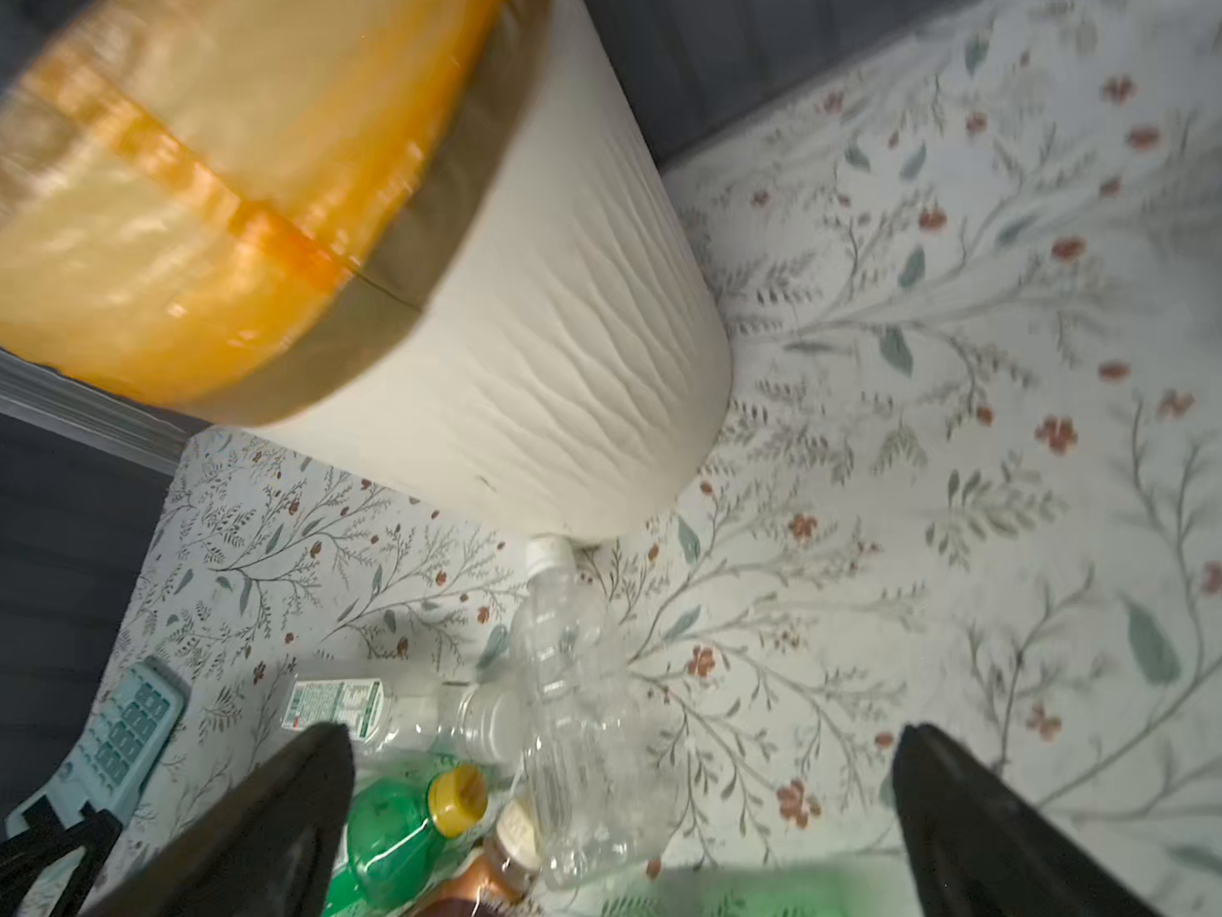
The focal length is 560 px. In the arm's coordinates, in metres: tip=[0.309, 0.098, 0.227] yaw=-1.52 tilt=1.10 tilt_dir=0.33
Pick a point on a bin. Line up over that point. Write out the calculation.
Bin: pixel (545, 362)
Where the gripper would land: (847, 785)
Error right in the image ~ -0.060 m
Error up in the image ~ 0.138 m
Image right, in the arm's axes = (cos(yaw), sin(yaw)) = (cos(-1.52), sin(-1.52)) = (0.051, -0.999)
Image up, in the arm's axes = (-sin(yaw), cos(yaw)) = (0.999, 0.051)
Move = error right * image right + error up * image up = -0.060 * (0.051, -0.999) + 0.138 * (0.999, 0.051) = (0.135, 0.067) m
Goal = tip + move = (0.309, 0.098) + (0.135, 0.067) = (0.444, 0.165) m
Distance to move = sqrt(0.135**2 + 0.067**2) = 0.151 m
Lined up to begin with (within 0.02 m)? 0.151 >= 0.02, so no
